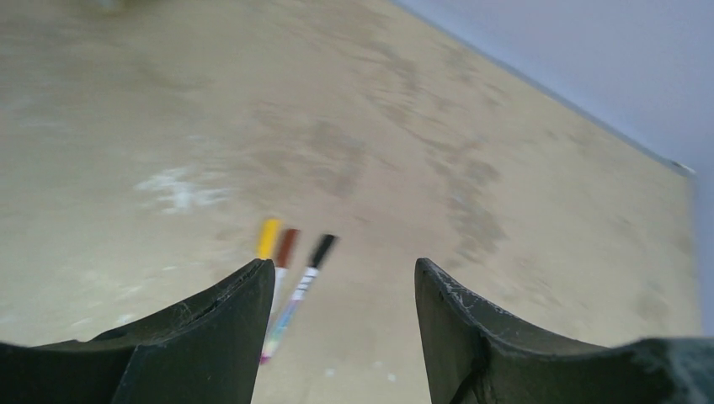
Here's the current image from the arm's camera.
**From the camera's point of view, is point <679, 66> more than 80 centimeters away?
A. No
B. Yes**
A. No

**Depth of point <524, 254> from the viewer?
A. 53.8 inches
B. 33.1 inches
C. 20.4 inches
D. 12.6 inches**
C. 20.4 inches

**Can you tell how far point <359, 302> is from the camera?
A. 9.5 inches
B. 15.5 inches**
B. 15.5 inches

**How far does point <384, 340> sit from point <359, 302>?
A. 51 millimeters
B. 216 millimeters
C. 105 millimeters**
A. 51 millimeters

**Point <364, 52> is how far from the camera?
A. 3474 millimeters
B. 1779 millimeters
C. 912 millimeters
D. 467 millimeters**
D. 467 millimeters

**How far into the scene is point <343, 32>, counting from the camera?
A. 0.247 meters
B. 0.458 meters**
B. 0.458 meters

